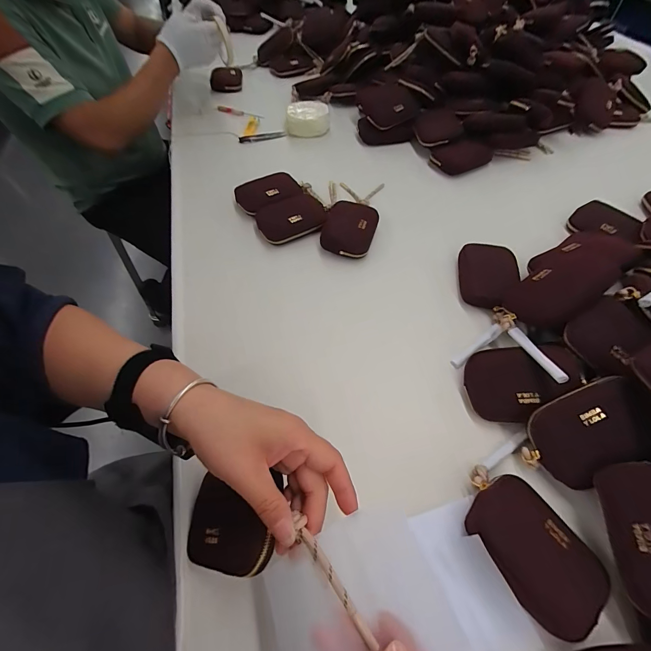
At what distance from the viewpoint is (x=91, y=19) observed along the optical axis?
758 millimetres

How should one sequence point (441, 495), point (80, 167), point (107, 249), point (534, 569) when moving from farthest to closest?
point (107, 249), point (80, 167), point (441, 495), point (534, 569)

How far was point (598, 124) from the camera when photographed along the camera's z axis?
2.459 feet

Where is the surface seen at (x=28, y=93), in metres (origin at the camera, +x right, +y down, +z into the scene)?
(-0.551, -0.431, 0.607)

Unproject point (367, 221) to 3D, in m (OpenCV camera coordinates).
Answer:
(0.070, -0.173, 0.546)

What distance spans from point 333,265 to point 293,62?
0.750 meters

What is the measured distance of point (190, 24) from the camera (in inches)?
27.61

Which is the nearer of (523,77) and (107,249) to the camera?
(523,77)

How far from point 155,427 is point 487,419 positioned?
349mm

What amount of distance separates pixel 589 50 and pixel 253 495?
1240 mm

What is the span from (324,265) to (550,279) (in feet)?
1.045

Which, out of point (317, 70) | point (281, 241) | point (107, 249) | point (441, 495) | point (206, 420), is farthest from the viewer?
point (107, 249)

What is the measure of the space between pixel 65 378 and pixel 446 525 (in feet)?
1.258

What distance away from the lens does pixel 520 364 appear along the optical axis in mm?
374

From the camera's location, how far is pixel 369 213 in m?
0.558

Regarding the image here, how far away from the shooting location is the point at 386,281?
50.2 centimetres

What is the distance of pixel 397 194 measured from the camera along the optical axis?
64.5 cm

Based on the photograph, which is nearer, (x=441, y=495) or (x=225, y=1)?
(x=441, y=495)

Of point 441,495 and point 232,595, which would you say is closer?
point 232,595

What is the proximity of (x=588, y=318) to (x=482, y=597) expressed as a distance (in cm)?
31.1

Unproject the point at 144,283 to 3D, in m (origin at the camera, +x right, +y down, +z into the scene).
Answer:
(-0.693, -0.161, 1.253)

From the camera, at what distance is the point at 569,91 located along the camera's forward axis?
0.728 metres

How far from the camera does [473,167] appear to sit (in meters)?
0.679
